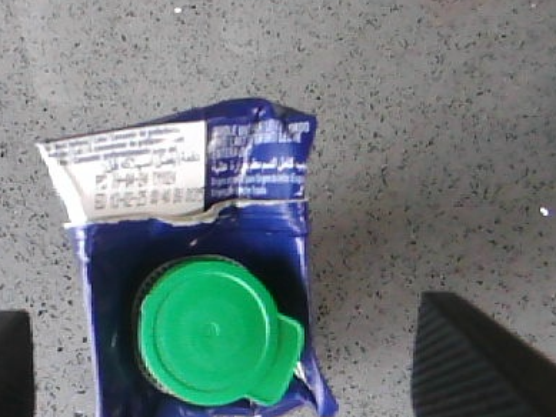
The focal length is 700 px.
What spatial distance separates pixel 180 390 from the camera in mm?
157

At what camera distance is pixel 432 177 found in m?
0.388

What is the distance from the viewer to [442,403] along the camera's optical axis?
0.109m

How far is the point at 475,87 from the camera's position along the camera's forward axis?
1.332 ft

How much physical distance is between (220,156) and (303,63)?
0.239m

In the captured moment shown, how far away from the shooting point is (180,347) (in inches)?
6.21

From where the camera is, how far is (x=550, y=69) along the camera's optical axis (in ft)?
1.363

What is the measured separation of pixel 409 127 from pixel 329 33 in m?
0.071

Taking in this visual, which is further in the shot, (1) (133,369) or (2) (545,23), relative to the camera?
(2) (545,23)

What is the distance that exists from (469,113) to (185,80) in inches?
6.32

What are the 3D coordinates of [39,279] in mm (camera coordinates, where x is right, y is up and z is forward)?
(-118, -35, 345)

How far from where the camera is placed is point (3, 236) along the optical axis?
1.141ft

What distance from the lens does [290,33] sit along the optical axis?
399mm

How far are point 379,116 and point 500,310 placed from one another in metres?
0.120

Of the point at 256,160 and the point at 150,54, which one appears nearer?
the point at 256,160

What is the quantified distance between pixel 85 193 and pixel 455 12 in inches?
12.64

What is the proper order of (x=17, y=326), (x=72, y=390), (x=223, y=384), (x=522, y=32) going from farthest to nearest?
(x=522, y=32), (x=72, y=390), (x=223, y=384), (x=17, y=326)

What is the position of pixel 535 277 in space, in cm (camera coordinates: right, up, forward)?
(13.4, -3.6, 38.1)

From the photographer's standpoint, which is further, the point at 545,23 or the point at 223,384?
the point at 545,23

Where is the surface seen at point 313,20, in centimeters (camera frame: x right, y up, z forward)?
(2.1, 10.9, 40.3)

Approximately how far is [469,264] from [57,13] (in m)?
0.261

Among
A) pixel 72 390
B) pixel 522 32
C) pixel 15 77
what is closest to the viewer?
pixel 72 390

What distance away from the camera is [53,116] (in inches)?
14.43
